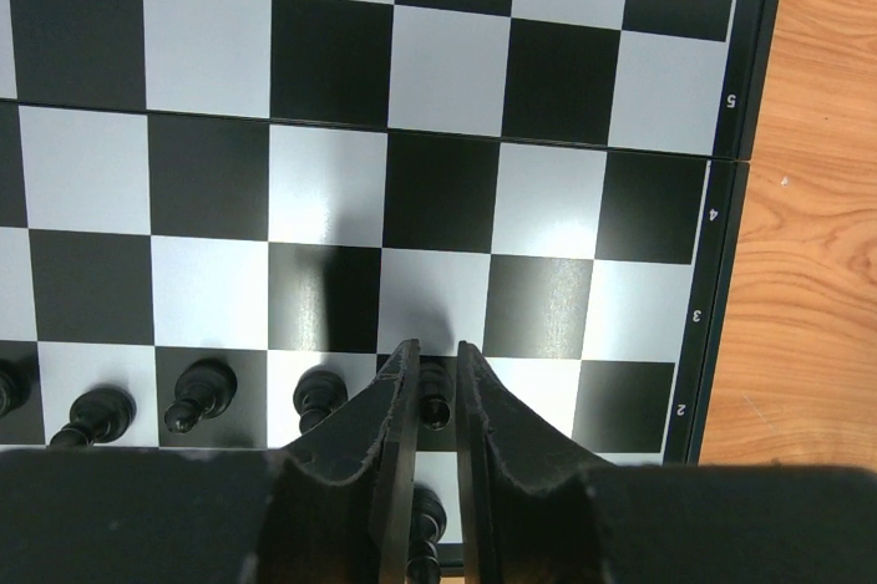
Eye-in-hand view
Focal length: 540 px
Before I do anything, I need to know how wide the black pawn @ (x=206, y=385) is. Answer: Approx. 1.5 centimetres
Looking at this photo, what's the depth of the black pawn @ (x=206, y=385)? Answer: Approx. 14.9 centimetres
